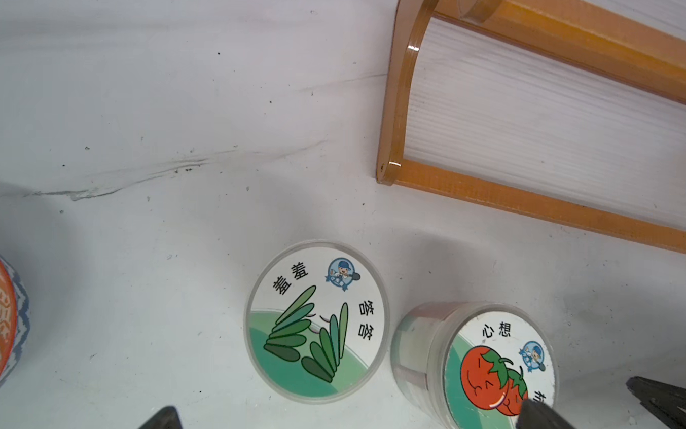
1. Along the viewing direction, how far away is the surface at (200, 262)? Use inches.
10.0in
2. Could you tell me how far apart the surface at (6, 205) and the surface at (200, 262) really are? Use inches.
5.1in
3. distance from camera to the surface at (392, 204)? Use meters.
0.296m
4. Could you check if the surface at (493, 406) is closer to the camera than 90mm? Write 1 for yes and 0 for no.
0
